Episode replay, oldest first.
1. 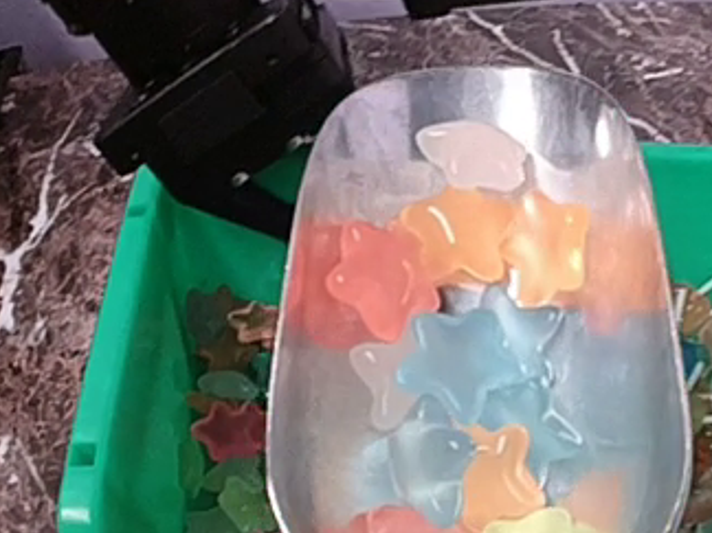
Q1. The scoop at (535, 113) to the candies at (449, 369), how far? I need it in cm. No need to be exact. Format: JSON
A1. {"result_cm": 5}

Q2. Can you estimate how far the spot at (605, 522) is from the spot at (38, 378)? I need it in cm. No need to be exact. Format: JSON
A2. {"result_cm": 26}

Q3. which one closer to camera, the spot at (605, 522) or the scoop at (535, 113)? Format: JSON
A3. {"result": "spot at (605, 522)"}

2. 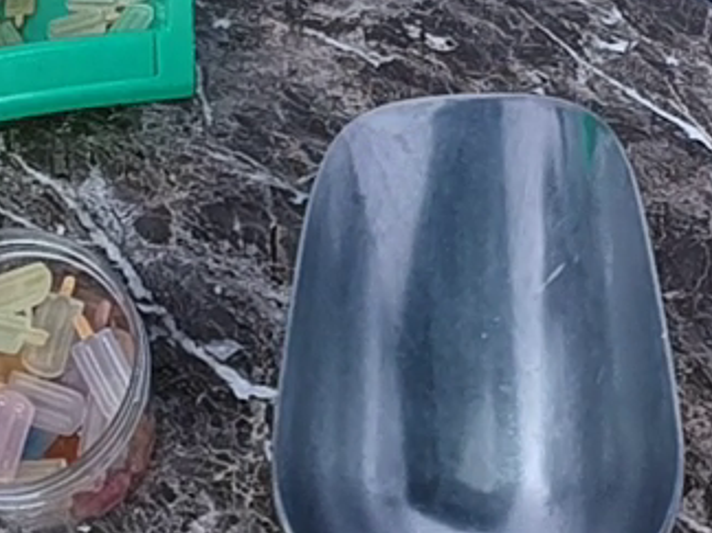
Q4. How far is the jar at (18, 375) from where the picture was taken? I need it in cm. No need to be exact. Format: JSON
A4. {"result_cm": 22}

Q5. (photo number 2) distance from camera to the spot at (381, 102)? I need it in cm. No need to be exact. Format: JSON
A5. {"result_cm": 35}

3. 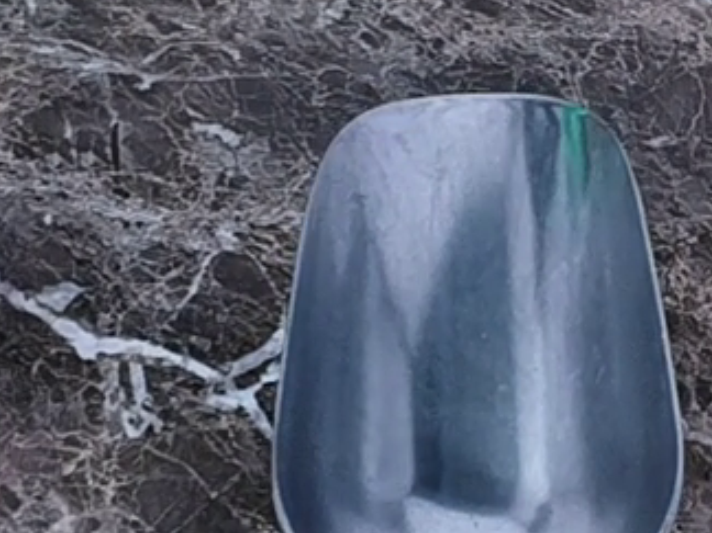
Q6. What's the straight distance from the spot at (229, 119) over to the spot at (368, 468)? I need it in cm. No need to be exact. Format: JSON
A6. {"result_cm": 15}

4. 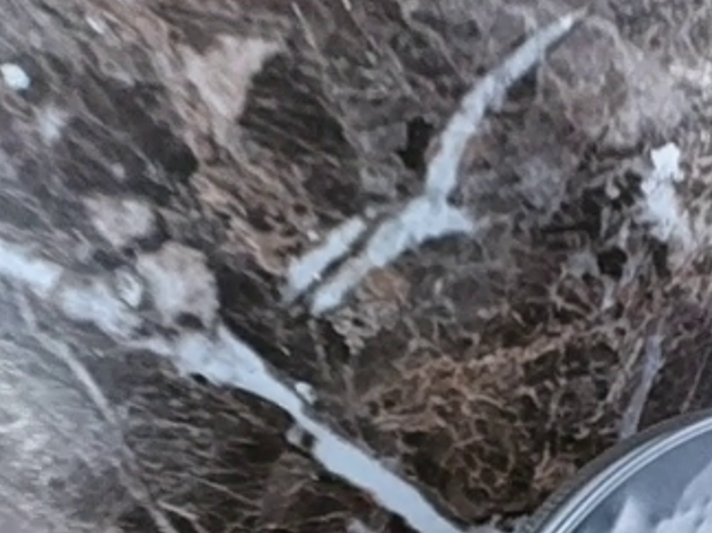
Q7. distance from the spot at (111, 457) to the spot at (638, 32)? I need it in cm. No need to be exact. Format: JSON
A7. {"result_cm": 12}

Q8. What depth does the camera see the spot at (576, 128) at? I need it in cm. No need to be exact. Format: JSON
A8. {"result_cm": 13}

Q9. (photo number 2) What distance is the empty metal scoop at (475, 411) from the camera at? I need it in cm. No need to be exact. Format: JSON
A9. {"result_cm": 11}

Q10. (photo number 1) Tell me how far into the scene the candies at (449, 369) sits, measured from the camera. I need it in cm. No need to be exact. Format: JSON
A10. {"result_cm": 10}

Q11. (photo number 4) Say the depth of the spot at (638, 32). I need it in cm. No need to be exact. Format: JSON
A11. {"result_cm": 13}

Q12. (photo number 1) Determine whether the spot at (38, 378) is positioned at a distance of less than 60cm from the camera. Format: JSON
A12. {"result": true}

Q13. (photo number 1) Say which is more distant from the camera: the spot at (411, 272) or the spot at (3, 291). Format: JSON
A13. {"result": "spot at (3, 291)"}

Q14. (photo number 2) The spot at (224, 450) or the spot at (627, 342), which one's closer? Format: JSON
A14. {"result": "spot at (627, 342)"}

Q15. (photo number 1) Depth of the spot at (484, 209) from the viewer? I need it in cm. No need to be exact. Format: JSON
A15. {"result_cm": 12}

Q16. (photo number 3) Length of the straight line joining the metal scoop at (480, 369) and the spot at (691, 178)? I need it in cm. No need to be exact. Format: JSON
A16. {"result_cm": 16}

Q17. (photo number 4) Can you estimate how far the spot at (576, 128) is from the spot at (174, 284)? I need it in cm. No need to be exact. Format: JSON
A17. {"result_cm": 7}

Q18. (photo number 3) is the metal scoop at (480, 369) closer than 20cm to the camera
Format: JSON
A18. {"result": true}

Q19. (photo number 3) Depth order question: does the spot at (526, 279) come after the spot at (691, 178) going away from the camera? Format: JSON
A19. {"result": false}

